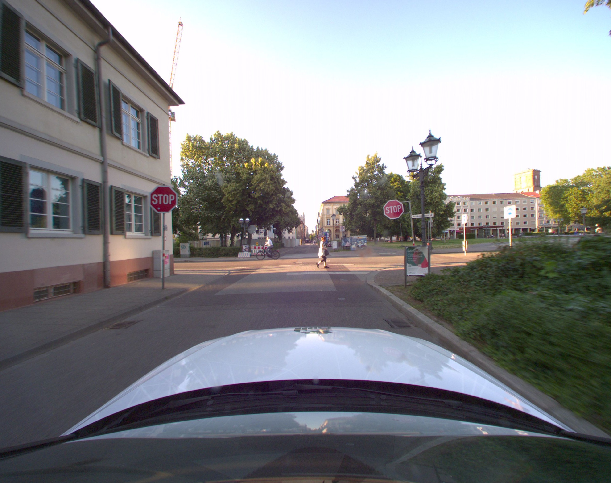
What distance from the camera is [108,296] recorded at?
644 centimetres

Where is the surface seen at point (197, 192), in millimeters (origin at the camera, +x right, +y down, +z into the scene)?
(-11753, -4919, 23947)

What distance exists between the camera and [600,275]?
3.46 metres

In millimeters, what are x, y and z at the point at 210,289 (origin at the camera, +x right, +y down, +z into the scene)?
(-3329, 1644, 7648)

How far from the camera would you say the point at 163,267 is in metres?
9.72

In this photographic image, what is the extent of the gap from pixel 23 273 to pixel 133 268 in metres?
3.24

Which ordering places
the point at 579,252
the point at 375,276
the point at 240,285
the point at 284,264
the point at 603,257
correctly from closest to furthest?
the point at 603,257
the point at 579,252
the point at 240,285
the point at 375,276
the point at 284,264

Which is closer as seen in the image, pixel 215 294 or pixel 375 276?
pixel 215 294

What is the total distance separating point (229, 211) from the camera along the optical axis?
25.0m

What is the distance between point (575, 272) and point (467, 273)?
5.56ft

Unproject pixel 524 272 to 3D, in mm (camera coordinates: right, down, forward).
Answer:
(4029, 604, 4293)

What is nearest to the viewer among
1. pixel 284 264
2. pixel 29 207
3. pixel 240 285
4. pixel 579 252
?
pixel 579 252

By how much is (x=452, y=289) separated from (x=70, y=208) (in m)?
10.3

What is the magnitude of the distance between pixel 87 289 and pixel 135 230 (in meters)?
3.04

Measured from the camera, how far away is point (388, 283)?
751 centimetres

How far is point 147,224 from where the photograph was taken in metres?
9.39

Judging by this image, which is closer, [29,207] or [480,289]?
[480,289]

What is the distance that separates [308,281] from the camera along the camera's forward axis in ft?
27.2

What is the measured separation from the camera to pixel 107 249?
7384 millimetres

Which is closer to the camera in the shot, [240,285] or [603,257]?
[603,257]

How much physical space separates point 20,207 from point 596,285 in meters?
11.1

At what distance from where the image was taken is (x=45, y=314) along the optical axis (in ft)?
15.7

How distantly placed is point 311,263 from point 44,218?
1098cm
